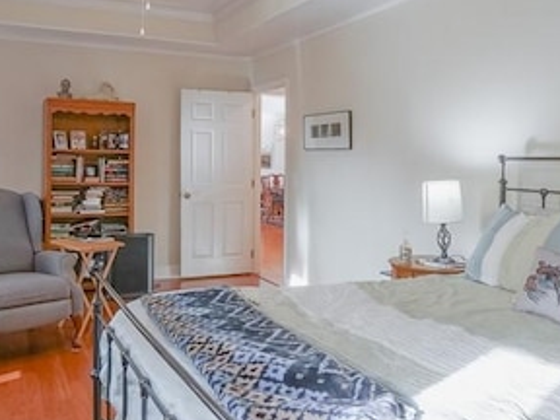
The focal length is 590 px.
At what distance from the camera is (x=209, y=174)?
6315 mm

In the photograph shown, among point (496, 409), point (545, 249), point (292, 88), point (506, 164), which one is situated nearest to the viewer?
point (496, 409)

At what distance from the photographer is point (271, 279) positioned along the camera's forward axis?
6301 mm

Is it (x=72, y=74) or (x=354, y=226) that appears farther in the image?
(x=72, y=74)

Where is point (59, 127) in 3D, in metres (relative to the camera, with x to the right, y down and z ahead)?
(-2.17, -0.82, 5.79)

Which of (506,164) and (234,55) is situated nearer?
(506,164)

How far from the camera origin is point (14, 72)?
5.57m

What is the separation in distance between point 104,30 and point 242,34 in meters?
1.25

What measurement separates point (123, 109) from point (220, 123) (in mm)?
1061

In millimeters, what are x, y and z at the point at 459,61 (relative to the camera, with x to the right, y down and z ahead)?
(1098, -914, 3619)

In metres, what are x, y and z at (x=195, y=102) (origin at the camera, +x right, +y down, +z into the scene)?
(-0.88, -1.13, 6.14)

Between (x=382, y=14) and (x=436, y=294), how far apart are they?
2522 mm

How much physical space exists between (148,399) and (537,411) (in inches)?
40.8

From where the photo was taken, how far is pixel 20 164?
569 cm

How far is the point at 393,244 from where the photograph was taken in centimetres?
430

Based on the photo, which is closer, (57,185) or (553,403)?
(553,403)

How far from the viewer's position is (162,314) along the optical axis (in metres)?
2.09

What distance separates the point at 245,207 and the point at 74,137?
6.31 feet

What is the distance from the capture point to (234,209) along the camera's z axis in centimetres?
648

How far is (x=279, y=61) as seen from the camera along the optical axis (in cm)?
589

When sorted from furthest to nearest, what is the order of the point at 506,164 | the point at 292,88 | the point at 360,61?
the point at 292,88, the point at 360,61, the point at 506,164

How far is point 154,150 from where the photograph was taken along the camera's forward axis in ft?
20.4

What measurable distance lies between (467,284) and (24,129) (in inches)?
181
